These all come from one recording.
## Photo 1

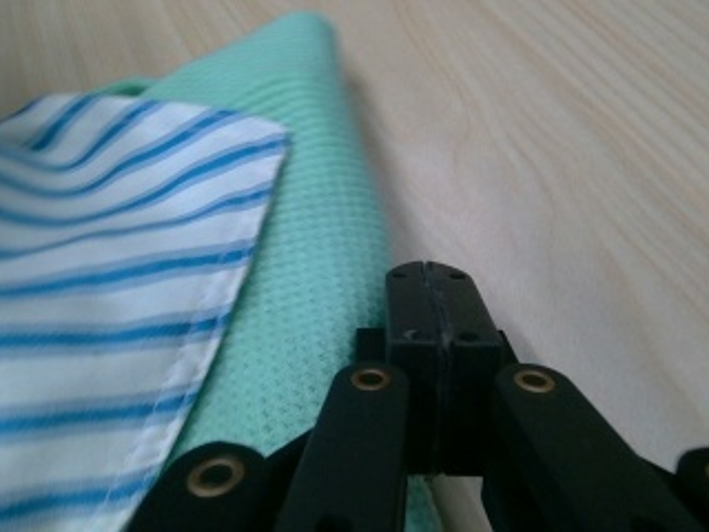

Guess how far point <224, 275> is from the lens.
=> The camera is 88 mm from point <224, 275>.
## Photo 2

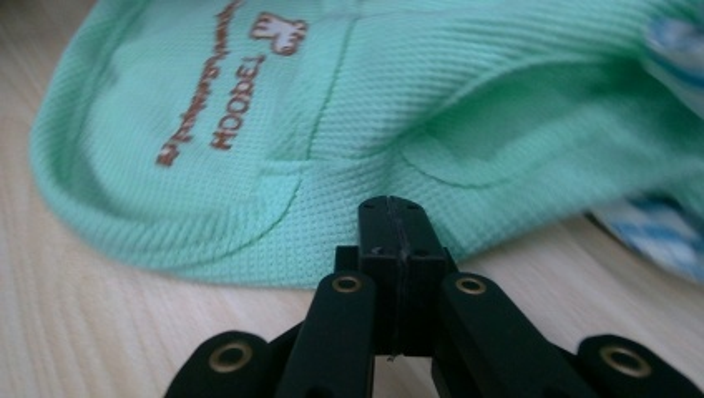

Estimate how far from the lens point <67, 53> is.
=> Looks like 157 mm.
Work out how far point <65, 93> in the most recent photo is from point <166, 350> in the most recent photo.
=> Best guess: 115 mm.
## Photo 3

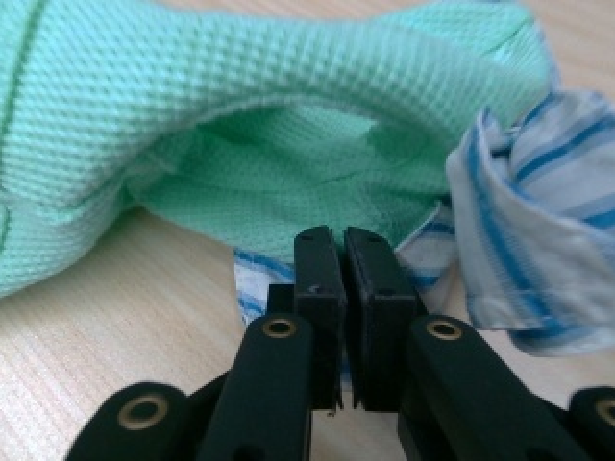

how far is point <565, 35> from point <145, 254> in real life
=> I get 182 mm.
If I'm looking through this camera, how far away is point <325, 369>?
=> Looks like 74 mm.
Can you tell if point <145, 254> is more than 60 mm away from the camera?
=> yes
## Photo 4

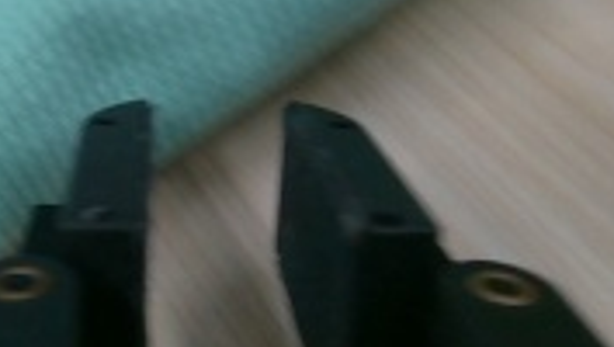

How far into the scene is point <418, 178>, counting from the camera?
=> Looks like 137 mm.
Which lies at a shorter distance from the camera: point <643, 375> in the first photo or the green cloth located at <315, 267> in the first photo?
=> The nearer one is the green cloth located at <315, 267> in the first photo.
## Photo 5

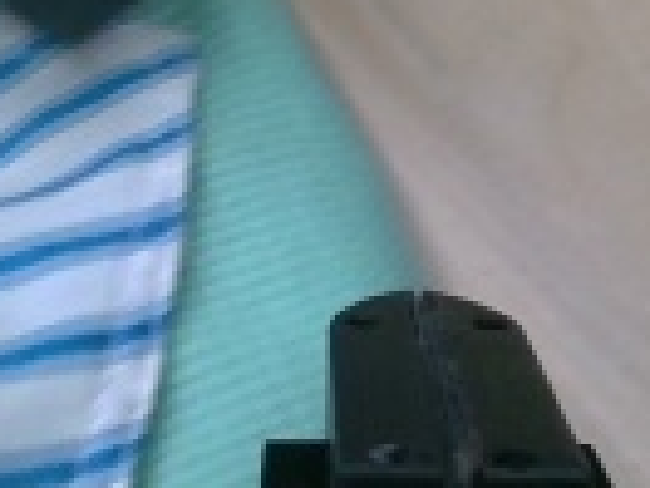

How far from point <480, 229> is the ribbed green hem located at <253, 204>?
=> It comes to 35 mm.
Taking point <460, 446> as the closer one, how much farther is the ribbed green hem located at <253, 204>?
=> Estimated 88 mm.
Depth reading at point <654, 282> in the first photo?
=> The camera is 120 mm from point <654, 282> in the first photo.
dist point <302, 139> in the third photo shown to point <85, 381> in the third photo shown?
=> About 86 mm apart.
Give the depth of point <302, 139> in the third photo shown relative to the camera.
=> Point <302, 139> in the third photo shown sits about 108 mm away.
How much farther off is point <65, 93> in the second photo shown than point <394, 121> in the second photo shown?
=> Approximately 54 mm.
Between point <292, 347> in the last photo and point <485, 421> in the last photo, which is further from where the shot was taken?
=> Point <292, 347> in the last photo, I'd say.
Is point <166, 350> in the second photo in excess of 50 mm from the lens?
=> yes
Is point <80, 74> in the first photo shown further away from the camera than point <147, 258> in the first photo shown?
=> yes
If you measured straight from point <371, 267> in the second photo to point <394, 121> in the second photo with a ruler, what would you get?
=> I get 41 mm.
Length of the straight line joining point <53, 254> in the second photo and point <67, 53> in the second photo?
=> It's about 90 mm.
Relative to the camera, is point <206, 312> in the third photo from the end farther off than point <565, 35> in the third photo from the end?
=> no
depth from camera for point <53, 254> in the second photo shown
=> 129 mm.
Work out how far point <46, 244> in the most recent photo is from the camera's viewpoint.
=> 163 mm, roughly.
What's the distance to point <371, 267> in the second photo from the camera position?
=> Estimated at 73 mm.
